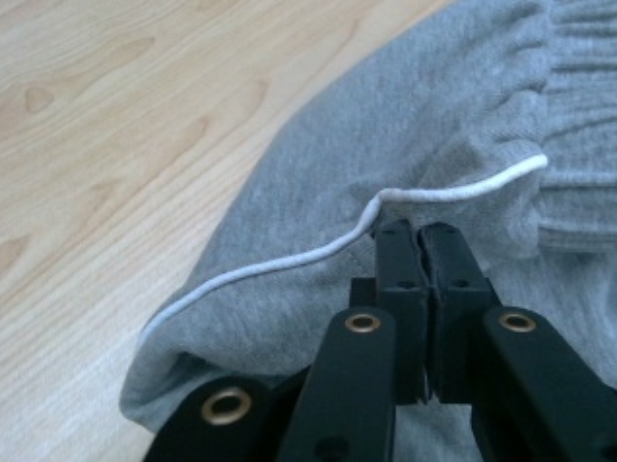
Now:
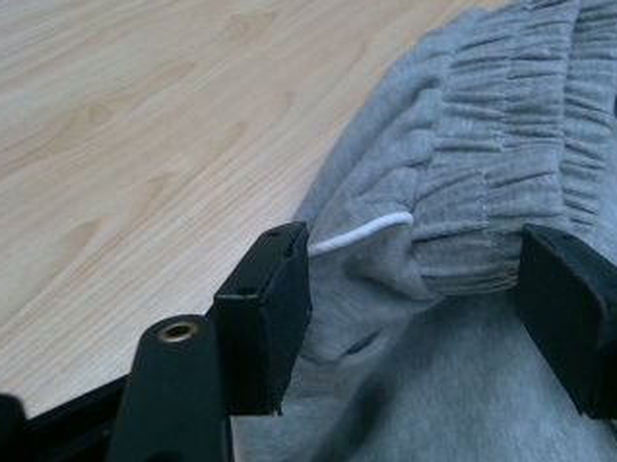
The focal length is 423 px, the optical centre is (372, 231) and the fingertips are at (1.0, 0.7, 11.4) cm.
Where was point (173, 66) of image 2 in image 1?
[129, 41]
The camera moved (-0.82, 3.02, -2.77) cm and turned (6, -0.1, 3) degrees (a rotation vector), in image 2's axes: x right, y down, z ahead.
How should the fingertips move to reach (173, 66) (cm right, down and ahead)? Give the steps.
In image 1: (129, 41)
Lens distortion: small
Without the rotation = (129, 41) rotated by (-6, 0.1, -3) degrees = (131, 104)
Parallax in x = 131 - 173 = -42 px
Pixels from centre = 131 - 372 = -241 px
Depth = (focal length · move right - pixels from centre · move ahead) / parallax = (423 · (-0.82) - (-241) · (-2.77)) / (-42) = (-346.86 - 667.57) / (-42) = -1014.43 / (-42) = 24.2 cm
Right of the camera ≈ -11.6 cm
Down from the camera ≈ -9.5 cm
From the fingertips = (right, down, depth) - fingertips = (-11.6, -9.5, 24.2) - (1.0, 0.7, 11.4) = (-12.6, -10.2, 12.8) cm
Between the fingers? no
